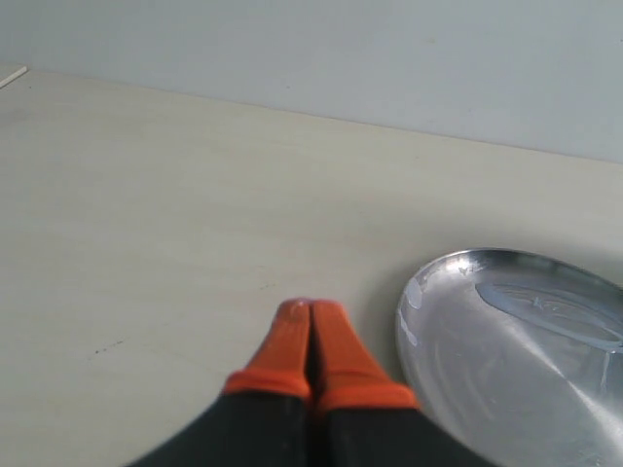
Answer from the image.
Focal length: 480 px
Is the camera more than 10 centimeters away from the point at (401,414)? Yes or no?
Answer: No.
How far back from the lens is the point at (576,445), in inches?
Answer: 11.7 inches.
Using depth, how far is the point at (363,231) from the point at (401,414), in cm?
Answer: 38.6 centimeters.
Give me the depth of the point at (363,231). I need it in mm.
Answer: 456 millimeters.
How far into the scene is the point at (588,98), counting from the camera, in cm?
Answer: 64.2 centimeters.
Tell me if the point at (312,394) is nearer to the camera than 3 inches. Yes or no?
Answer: No.
